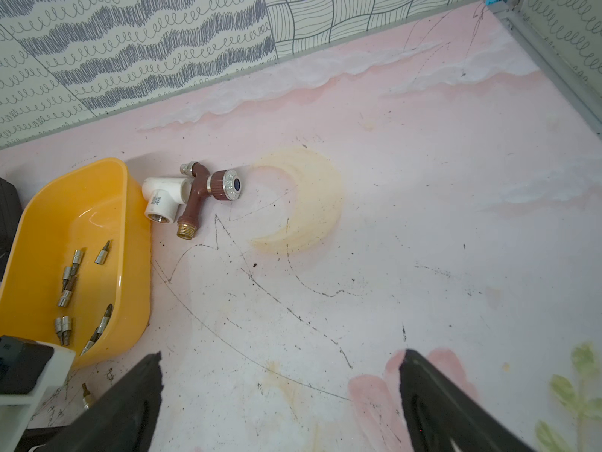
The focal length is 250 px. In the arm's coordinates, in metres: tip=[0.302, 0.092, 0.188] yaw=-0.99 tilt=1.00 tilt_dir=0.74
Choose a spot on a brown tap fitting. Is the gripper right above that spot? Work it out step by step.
Brown tap fitting: at (219, 184)
Going straight down, the gripper lands at: (321, 371)
Gap right in the image ~ -0.111 m
Gap up in the image ~ 0.192 m
Image right, in the arm's axes = (cos(yaw), sin(yaw)) = (cos(-0.99), sin(-0.99)) = (0.549, -0.836)
Image up, in the arm's axes = (-sin(yaw), cos(yaw)) = (0.836, 0.549)
Move = gap right * image right + gap up * image up = -0.111 * (0.549, -0.836) + 0.192 * (0.836, 0.549) = (0.100, 0.198) m
Target = tip + move = (0.302, 0.092) + (0.100, 0.198) = (0.402, 0.290) m
Distance to move = sqrt(0.100**2 + 0.198**2) = 0.222 m
Lined up (within 0.02 m)? 0.222 >= 0.02, so no
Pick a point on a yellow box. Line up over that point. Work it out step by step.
Yellow box: at (86, 209)
Going straight down, the gripper lands at: (321, 371)
Gap right in the image ~ -0.351 m
Gap up in the image ~ 0.204 m
Image right, in the arm's axes = (cos(yaw), sin(yaw)) = (cos(-0.99), sin(-0.99)) = (0.549, -0.836)
Image up, in the arm's axes = (-sin(yaw), cos(yaw)) = (0.836, 0.549)
Move = gap right * image right + gap up * image up = -0.351 * (0.549, -0.836) + 0.204 * (0.836, 0.549) = (-0.022, 0.405) m
Target = tip + move = (0.302, 0.092) + (-0.022, 0.405) = (0.280, 0.497) m
Distance to move = sqrt((-0.022)**2 + 0.405**2) = 0.406 m
Lined up already (within 0.02 m)? 0.406 >= 0.02, so no
